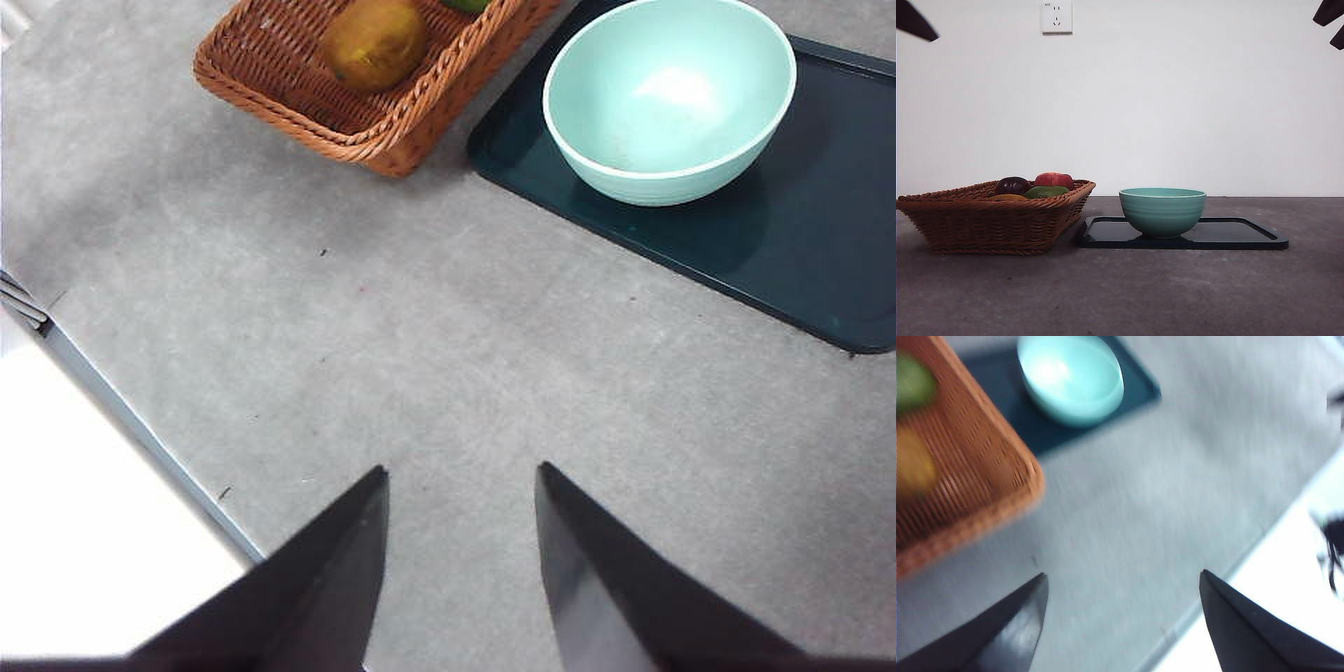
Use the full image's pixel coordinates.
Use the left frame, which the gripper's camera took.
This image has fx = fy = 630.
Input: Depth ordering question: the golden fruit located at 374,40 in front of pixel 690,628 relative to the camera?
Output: no
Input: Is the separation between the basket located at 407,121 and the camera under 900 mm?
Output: yes
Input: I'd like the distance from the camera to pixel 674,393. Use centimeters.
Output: approximately 30.9 cm
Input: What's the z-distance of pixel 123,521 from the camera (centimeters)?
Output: approximately 36.4 cm
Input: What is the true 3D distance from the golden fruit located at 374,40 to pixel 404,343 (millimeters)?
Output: approximately 199 mm
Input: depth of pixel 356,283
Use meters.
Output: approximately 0.391 m
